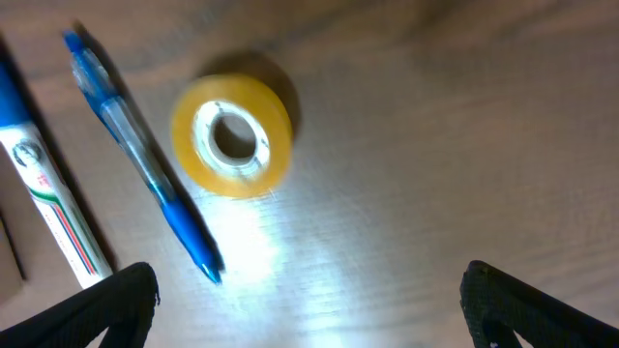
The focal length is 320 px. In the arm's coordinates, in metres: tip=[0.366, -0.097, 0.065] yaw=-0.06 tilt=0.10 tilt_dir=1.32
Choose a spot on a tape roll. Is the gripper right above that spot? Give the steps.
Tape roll: pixel (224, 96)
Going straight down, the gripper lands at: (304, 191)
Error right in the image ≈ -0.034 m
Error up in the image ≈ 0.051 m
Image right, in the arm's axes = (cos(yaw), sin(yaw)) = (cos(-0.06), sin(-0.06)) = (0.998, -0.060)
Image up, in the arm's axes = (-sin(yaw), cos(yaw)) = (0.060, 0.998)
Move = error right × image right + error up × image up = -0.034 × (0.998, -0.060) + 0.051 × (0.060, 0.998) = (-0.031, 0.053) m
New position = tip + move = (0.366, -0.097) + (-0.031, 0.053) = (0.335, -0.044) m
Length of the move = √((-0.031)² + 0.053²) = 0.061 m
Lined up (within 0.02 m)? 0.061 ≥ 0.02, so no
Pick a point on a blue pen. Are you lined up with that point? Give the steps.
Blue pen: pixel (106, 101)
Going straight down, the gripper lands at: (304, 191)
Error right in the image ≈ -0.092 m
Error up in the image ≈ 0.048 m
Image right, in the arm's axes = (cos(yaw), sin(yaw)) = (cos(-0.06), sin(-0.06)) = (0.998, -0.060)
Image up, in the arm's axes = (-sin(yaw), cos(yaw)) = (0.060, 0.998)
Move = error right × image right + error up × image up = -0.092 × (0.998, -0.060) + 0.048 × (0.060, 0.998) = (-0.089, 0.053) m
New position = tip + move = (0.366, -0.097) + (-0.089, 0.053) = (0.277, -0.044) m
Length of the move = √((-0.089)² + 0.053²) = 0.104 m
Lined up (within 0.02 m)? 0.104 ≥ 0.02, so no
